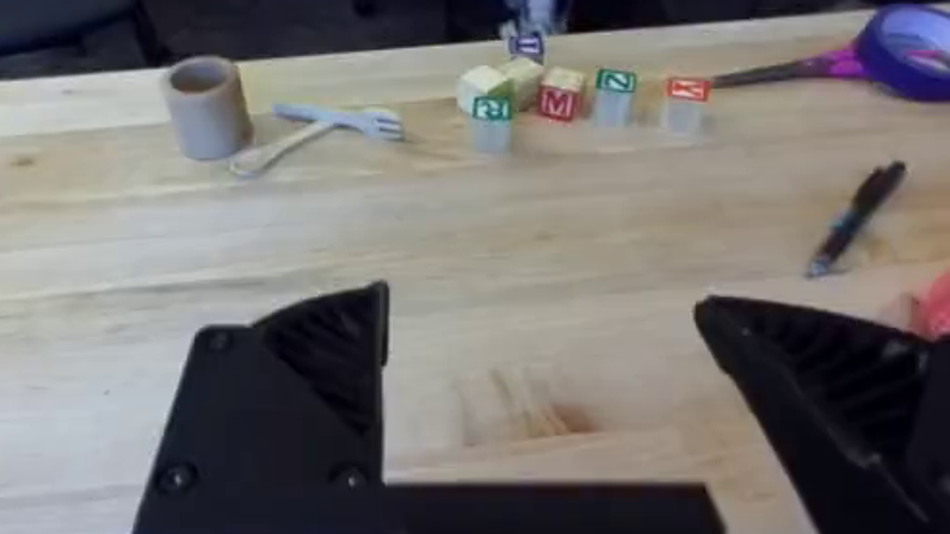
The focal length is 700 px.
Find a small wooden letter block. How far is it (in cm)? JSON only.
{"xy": [563, 81], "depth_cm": 54.5}
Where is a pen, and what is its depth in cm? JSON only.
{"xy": [881, 186], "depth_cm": 47.9}
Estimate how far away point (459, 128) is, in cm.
55.8
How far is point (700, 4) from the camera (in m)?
2.321
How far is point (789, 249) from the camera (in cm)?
45.5
